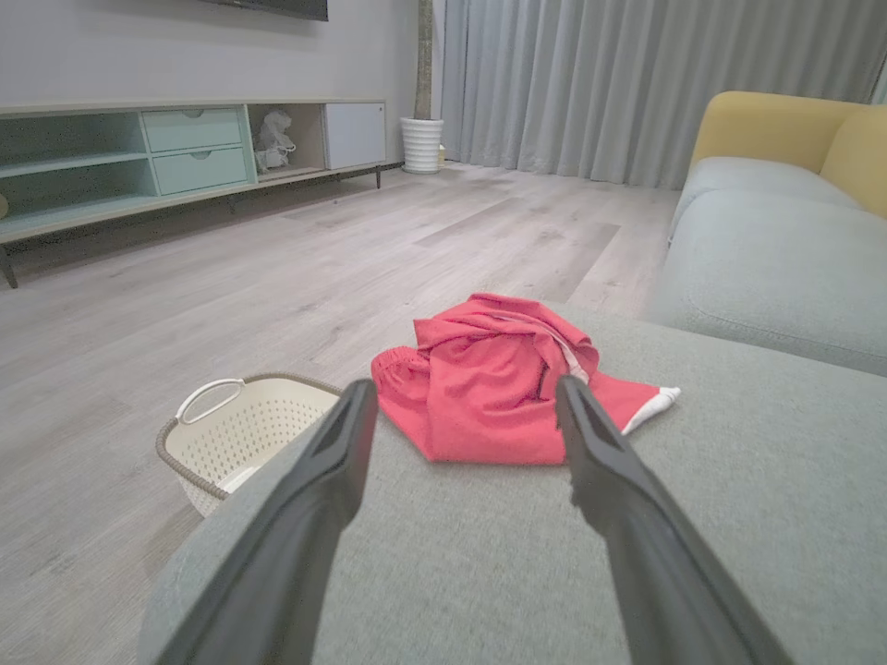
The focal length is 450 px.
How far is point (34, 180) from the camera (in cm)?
151.5
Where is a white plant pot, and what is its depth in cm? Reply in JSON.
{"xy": [419, 130], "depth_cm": 331.1}
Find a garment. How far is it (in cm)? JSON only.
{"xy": [465, 386], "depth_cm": 32.1}
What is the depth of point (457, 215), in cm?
238.7
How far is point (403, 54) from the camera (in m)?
3.202
